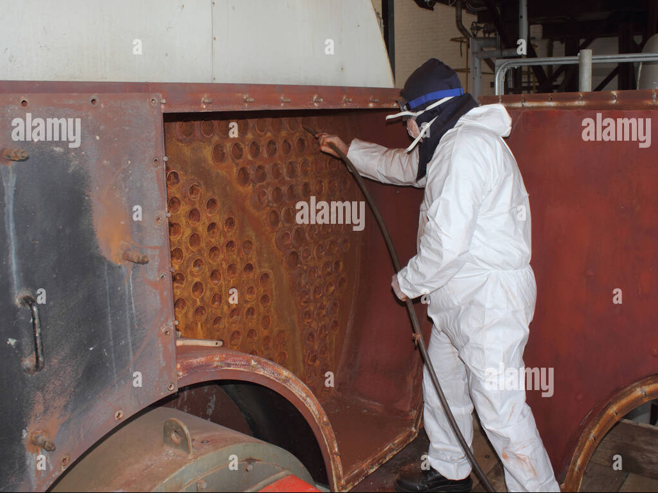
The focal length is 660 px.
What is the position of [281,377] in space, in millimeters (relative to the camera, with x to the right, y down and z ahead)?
(-143, 392, 1982)

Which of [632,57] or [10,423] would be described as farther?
[632,57]

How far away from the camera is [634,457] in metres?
3.52

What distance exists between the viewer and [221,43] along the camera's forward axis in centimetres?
189

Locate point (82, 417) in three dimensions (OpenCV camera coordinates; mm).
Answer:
(-519, 361, 1396)

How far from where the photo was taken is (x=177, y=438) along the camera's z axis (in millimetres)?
1565

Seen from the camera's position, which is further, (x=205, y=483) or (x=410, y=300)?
(x=410, y=300)

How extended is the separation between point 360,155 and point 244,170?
644 millimetres

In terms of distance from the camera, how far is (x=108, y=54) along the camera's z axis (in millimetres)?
1587

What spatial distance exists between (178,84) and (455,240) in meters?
1.22

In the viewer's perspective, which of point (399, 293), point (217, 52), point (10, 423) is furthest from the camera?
point (399, 293)

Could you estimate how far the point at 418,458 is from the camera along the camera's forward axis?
3.26 meters

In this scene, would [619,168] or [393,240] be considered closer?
[619,168]

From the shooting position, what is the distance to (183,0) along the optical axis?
1760 millimetres

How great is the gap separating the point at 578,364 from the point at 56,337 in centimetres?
201

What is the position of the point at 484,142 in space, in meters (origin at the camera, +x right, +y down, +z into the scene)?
(0.59, -0.39, 2.50)

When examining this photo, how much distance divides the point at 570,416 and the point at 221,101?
6.13 feet

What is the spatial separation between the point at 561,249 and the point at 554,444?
807mm

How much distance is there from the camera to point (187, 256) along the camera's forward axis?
216 centimetres

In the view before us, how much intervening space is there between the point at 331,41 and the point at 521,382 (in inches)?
58.5

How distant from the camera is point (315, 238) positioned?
278 centimetres

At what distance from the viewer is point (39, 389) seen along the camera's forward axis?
1308 millimetres

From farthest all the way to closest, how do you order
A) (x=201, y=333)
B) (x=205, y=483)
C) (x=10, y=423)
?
(x=201, y=333), (x=205, y=483), (x=10, y=423)
